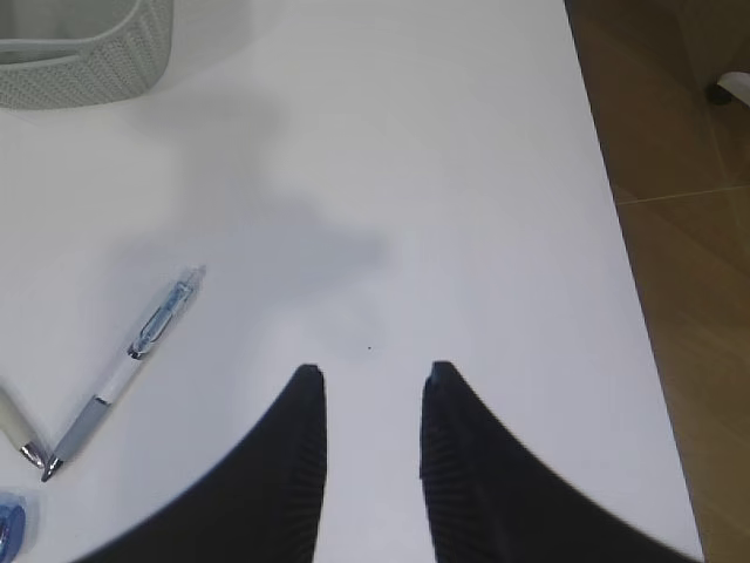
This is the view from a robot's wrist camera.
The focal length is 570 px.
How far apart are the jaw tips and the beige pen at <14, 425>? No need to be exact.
31 centimetres
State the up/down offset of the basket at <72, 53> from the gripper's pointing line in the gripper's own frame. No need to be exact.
Up: 4 centimetres
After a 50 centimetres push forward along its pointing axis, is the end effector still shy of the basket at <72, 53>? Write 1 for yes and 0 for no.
0
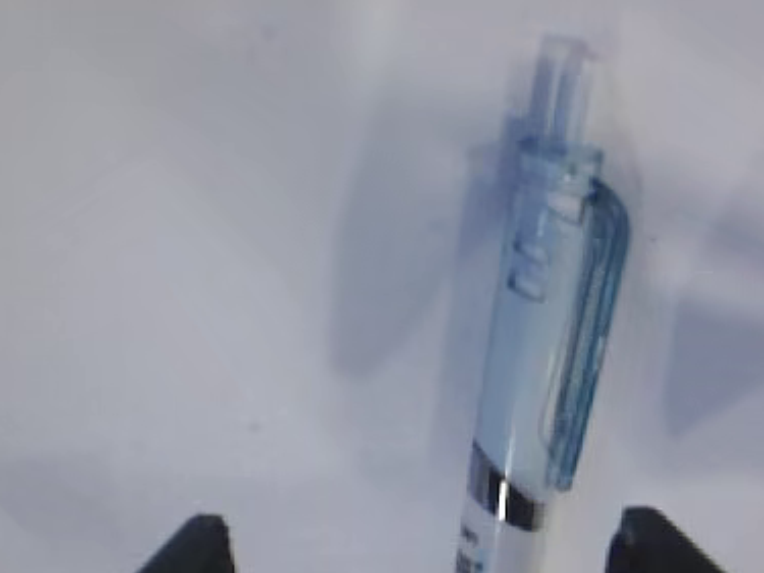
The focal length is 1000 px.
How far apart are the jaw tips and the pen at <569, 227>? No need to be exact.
4 centimetres
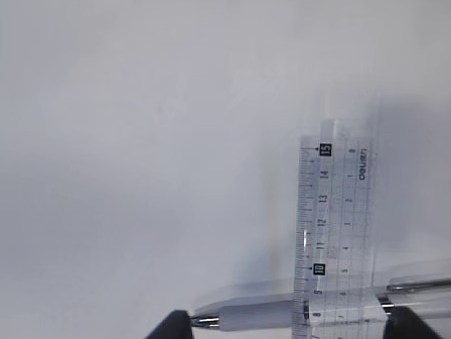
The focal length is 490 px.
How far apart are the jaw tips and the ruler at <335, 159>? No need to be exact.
10 centimetres
